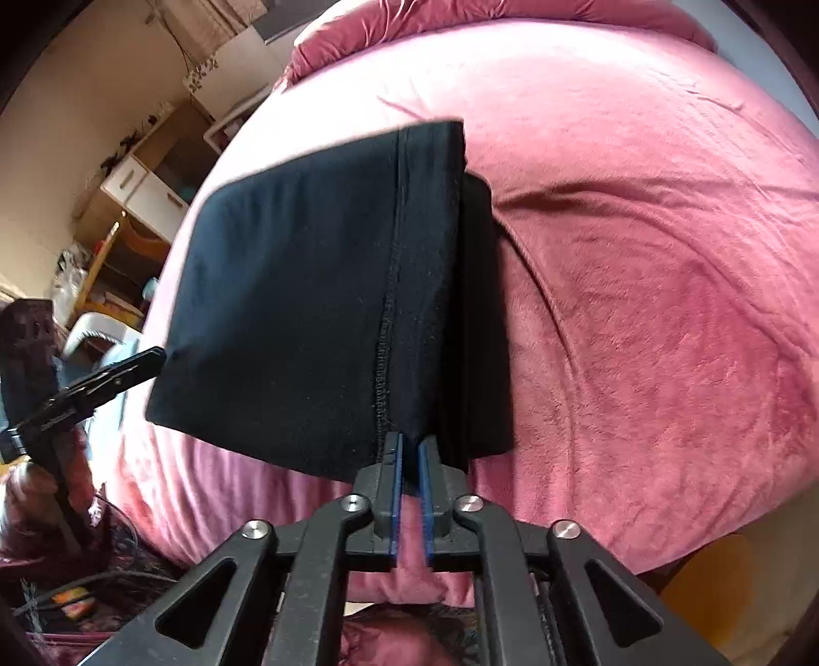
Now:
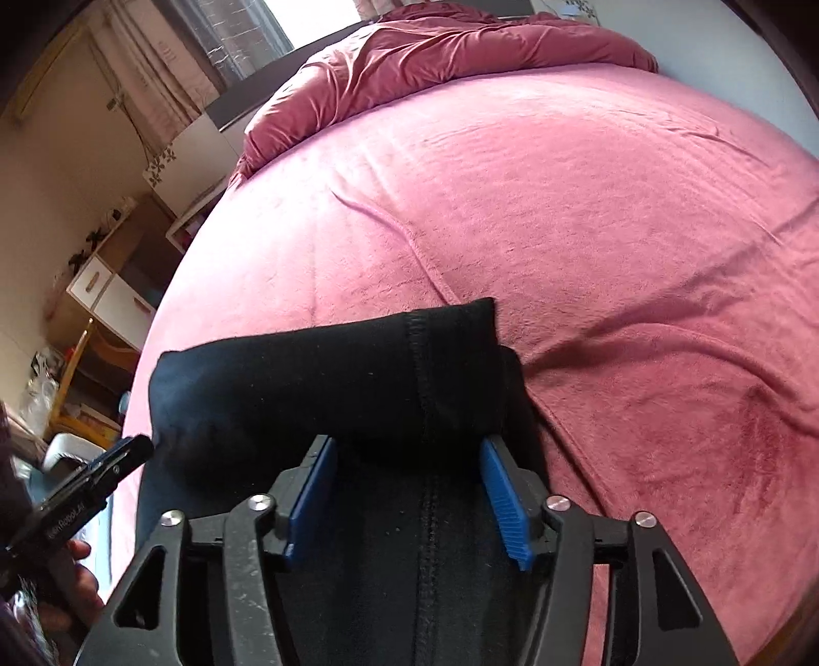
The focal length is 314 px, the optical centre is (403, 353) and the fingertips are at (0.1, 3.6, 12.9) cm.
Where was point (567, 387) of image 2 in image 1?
[530, 220]
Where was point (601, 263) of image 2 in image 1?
[573, 152]
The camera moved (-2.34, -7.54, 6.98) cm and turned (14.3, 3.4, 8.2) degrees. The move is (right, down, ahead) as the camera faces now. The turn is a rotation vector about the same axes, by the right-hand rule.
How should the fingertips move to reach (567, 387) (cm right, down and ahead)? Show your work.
In image 1: (530, 220)
Lens distortion: too large to triangulate
Depth ≈ 15.6 cm
Right of the camera ≈ 9.1 cm
Down from the camera ≈ 1.9 cm
From the fingertips = (right, down, depth) - fingertips = (9.1, 1.9, 15.6) - (0.1, 3.6, 12.9) = (9.0, -1.7, 2.7) cm
Between the fingers? no
